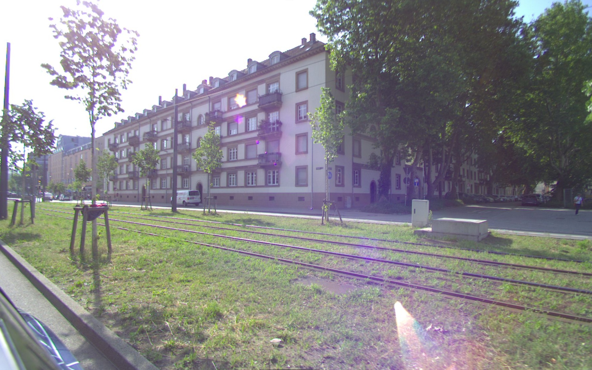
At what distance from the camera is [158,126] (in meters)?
52.7

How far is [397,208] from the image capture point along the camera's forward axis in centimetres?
2422

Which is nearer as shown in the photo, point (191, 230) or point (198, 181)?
point (191, 230)

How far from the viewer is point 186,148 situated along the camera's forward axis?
148 ft

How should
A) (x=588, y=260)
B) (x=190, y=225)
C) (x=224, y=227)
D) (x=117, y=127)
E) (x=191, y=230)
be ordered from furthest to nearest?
(x=117, y=127)
(x=190, y=225)
(x=224, y=227)
(x=191, y=230)
(x=588, y=260)

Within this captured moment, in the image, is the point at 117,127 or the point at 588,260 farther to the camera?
the point at 117,127

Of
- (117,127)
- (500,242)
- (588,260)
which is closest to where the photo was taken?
(588,260)

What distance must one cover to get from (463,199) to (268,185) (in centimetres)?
2882

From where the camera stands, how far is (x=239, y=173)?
37433 mm

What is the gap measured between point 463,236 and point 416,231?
175 centimetres

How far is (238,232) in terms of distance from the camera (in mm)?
12226

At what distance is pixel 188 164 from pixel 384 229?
126ft

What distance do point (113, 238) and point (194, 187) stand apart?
34.8 metres

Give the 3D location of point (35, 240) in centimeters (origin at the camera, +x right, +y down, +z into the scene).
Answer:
(-753, 163, 905)

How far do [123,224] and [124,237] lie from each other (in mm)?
6312

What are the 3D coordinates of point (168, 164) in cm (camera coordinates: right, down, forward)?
(-1984, -310, 4968)

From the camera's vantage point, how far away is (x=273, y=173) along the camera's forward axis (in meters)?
35.7

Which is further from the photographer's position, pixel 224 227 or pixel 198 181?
pixel 198 181

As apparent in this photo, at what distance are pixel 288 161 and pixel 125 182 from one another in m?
44.6

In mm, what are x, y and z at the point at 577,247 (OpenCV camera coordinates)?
(7734, 1672, 8328)

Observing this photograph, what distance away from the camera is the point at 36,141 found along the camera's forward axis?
14050 mm

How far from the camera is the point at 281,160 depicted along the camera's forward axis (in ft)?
107

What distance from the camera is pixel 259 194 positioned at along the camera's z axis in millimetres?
34858
